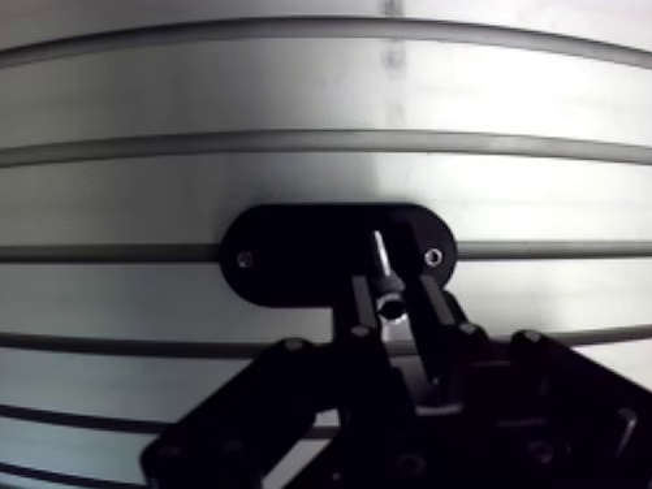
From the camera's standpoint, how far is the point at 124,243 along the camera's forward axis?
22.6 centimetres

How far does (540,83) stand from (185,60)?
6.32 inches

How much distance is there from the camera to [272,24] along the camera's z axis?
20.2cm

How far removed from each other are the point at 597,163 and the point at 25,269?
294 mm

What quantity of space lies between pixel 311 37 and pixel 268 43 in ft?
0.06

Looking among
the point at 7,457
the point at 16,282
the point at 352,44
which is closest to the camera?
the point at 352,44

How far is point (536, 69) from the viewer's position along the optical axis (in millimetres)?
206

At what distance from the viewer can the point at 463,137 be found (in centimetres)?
21.8

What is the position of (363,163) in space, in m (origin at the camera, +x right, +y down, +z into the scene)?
(0.016, -0.035, 0.216)

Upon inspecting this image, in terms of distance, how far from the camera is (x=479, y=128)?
0.697 feet

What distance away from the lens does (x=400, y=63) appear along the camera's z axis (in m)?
0.20

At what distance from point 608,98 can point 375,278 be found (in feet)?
0.49

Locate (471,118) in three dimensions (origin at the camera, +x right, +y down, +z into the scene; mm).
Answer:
(65, -56, 212)

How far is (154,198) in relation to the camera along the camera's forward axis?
0.710 feet

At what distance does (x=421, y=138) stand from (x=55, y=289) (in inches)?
7.59

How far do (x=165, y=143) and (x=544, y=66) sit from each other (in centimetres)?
17.8

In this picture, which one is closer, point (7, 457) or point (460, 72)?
point (460, 72)

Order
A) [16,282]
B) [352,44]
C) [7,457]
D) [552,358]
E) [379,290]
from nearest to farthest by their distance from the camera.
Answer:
[552,358]
[379,290]
[352,44]
[16,282]
[7,457]

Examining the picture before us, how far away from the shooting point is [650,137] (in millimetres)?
215

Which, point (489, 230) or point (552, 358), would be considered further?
point (489, 230)

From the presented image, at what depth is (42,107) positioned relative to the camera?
0.20 meters

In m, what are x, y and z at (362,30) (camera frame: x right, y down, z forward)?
(0.016, -0.093, 0.203)

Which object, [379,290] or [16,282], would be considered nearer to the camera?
[379,290]
